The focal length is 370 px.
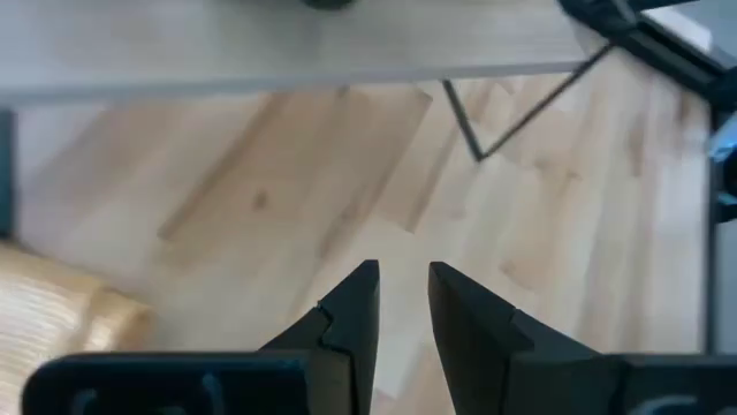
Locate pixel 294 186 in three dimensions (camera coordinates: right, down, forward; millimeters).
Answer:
(-67, -22, 323)

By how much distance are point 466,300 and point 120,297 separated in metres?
0.25

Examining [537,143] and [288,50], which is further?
[537,143]

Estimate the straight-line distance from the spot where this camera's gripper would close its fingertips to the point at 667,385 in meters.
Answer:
0.08

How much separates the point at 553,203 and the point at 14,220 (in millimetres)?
465

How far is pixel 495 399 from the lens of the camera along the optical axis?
63mm

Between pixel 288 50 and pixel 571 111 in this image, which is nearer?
pixel 288 50

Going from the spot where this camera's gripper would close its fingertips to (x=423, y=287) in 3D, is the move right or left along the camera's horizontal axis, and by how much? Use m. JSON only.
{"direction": "right", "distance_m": 0.034}

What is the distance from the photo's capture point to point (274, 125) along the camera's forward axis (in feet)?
1.11

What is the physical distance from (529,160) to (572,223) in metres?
0.08

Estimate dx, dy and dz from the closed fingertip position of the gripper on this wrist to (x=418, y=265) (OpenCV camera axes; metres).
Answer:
(0.031, 0.028, 0.218)

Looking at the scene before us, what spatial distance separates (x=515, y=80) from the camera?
449 mm

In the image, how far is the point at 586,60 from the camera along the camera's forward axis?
0.26 meters

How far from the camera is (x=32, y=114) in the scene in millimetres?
285

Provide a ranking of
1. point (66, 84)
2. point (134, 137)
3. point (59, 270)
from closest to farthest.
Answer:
point (66, 84) < point (59, 270) < point (134, 137)

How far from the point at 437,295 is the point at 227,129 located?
0.942 feet

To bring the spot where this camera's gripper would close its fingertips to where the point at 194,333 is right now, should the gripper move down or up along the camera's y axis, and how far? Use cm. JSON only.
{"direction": "down", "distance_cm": 6.7}

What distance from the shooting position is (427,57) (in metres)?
0.22

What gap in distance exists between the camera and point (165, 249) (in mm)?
277

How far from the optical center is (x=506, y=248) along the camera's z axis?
0.36 metres

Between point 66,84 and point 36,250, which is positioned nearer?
point 66,84

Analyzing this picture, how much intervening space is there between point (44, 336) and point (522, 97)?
48.4cm

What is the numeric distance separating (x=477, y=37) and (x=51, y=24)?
223 mm

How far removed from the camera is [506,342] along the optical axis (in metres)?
0.06

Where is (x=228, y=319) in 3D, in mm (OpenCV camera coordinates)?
(-105, 79, 272)

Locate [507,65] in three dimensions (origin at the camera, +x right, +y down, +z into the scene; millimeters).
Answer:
(86, -94, 236)

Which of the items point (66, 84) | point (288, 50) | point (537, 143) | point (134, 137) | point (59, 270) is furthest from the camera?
point (537, 143)
